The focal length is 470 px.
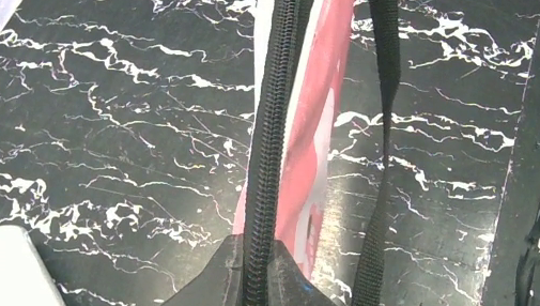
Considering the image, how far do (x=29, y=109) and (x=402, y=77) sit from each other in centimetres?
47.2

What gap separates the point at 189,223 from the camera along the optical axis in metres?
0.49

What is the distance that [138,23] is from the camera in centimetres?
64.4

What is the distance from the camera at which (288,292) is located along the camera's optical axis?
0.309 feet

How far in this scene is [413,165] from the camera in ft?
1.57

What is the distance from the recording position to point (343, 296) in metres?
0.43

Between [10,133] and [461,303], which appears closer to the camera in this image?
[461,303]

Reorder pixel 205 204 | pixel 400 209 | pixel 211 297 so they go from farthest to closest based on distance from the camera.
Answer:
pixel 205 204, pixel 400 209, pixel 211 297

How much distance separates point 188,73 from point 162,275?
0.26 meters

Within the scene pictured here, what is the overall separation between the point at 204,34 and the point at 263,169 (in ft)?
1.68

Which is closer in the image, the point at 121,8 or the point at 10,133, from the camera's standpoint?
the point at 10,133

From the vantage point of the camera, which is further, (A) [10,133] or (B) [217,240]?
(A) [10,133]

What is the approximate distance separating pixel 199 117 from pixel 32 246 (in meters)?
0.23

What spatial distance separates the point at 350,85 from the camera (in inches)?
21.14

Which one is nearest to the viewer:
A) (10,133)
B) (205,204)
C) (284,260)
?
(284,260)

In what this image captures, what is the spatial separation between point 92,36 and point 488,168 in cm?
52.7

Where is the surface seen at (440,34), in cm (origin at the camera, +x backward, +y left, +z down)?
(-54.8, -19.5, -13.5)

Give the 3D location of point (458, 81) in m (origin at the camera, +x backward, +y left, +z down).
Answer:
(-0.516, -0.205, -0.077)

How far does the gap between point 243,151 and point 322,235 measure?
13.3 cm

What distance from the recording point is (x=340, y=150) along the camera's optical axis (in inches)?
19.75

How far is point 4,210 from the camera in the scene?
0.54 meters

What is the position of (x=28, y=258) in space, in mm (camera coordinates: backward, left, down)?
(-458, 246, 107)

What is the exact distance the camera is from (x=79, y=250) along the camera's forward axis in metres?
0.50
